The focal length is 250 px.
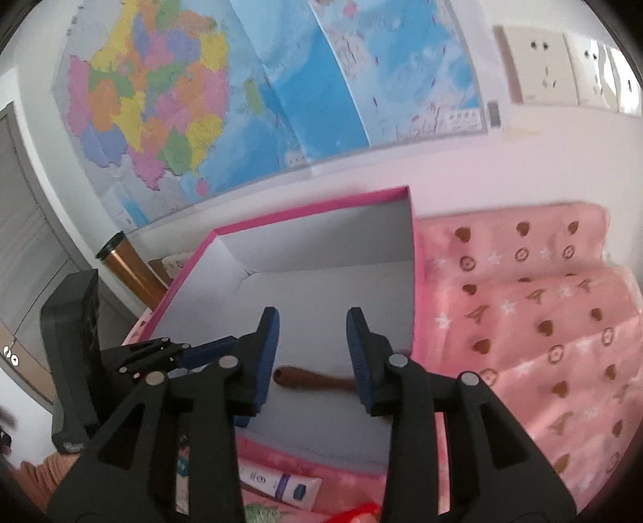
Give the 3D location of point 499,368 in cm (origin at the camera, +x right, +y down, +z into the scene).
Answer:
(16.2, 10.0, 15.0)

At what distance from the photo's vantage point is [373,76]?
18.9 cm

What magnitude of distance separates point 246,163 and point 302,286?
0.184 metres

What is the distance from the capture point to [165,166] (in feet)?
1.178

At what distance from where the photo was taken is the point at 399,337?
22.3cm

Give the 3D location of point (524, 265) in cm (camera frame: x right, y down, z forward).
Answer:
(25.7, 1.6, 21.6)

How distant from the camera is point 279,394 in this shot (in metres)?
0.231

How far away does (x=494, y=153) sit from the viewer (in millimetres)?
191

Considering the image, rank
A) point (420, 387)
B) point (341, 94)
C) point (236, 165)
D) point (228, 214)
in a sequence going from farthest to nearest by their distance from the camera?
1. point (228, 214)
2. point (236, 165)
3. point (341, 94)
4. point (420, 387)

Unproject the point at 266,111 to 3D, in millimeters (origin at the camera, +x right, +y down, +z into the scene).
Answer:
(-52, -162, 249)

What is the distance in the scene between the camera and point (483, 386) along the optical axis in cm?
5.6

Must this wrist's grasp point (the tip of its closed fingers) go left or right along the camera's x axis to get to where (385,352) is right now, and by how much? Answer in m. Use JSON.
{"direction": "right", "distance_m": 0.026}

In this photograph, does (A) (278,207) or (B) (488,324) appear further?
(A) (278,207)

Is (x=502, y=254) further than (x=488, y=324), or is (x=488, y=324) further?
(x=502, y=254)

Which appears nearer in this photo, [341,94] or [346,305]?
[341,94]

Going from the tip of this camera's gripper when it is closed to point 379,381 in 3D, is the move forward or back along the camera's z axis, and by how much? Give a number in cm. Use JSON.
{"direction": "back", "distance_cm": 5.9}

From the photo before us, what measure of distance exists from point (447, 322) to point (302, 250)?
0.665 feet

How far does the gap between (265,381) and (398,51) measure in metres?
0.264

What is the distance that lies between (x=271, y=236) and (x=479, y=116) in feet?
0.951

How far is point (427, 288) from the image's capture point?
0.253 metres

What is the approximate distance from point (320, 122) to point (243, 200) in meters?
0.172

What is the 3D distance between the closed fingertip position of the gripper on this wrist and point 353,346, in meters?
0.036

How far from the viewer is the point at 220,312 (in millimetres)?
356

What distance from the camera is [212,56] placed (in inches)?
8.30

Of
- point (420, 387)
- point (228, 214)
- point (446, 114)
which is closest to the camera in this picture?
point (420, 387)

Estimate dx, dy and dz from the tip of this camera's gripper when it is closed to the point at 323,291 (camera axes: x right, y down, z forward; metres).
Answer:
(0.014, 0.014, 0.185)

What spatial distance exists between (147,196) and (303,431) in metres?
0.514
